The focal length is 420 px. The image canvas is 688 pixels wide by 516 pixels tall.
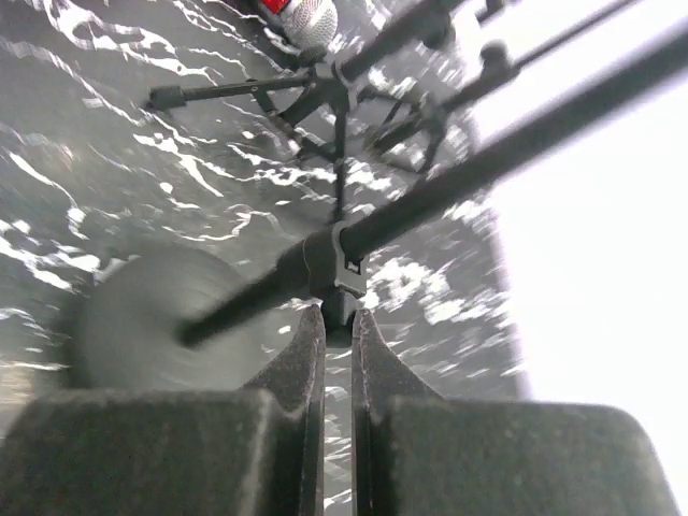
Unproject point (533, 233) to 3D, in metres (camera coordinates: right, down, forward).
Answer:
(0.277, -0.042, 0.616)

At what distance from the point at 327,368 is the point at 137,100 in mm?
258

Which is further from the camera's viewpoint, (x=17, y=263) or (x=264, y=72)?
(x=264, y=72)

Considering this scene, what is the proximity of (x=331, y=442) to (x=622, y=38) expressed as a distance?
2.343ft

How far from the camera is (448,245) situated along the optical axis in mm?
522

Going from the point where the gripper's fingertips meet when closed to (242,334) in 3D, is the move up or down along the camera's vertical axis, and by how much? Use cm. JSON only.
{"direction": "down", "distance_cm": 2.8}

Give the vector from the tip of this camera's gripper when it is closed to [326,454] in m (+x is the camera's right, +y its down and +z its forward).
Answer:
(-0.002, 0.012, -0.079)

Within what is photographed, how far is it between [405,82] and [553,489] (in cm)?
59.3

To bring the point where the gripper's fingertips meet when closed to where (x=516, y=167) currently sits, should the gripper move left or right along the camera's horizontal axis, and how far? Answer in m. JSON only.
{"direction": "right", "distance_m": 0.050}

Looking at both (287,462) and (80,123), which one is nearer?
(287,462)

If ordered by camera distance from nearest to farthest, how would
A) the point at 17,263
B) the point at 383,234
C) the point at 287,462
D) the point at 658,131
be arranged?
the point at 287,462 → the point at 383,234 → the point at 17,263 → the point at 658,131

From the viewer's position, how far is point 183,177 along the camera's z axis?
0.926 feet

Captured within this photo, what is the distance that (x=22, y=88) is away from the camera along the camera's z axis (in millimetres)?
226

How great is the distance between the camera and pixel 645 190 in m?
0.53

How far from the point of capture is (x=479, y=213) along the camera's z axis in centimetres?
61.6

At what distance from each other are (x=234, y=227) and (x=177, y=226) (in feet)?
0.14

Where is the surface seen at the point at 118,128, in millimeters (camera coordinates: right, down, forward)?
(-140, -83, 259)

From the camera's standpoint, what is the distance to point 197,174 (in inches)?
11.46

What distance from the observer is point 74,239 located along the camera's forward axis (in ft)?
0.74

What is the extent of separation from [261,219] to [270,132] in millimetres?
83

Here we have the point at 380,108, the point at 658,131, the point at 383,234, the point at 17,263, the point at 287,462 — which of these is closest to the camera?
the point at 287,462

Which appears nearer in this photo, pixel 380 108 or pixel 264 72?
pixel 264 72

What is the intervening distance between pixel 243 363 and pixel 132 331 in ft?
0.23

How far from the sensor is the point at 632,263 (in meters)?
0.52

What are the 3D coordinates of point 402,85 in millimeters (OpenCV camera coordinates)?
(76, -231, 549)

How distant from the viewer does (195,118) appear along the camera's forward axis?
0.30m

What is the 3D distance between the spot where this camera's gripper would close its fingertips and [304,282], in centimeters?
2.5
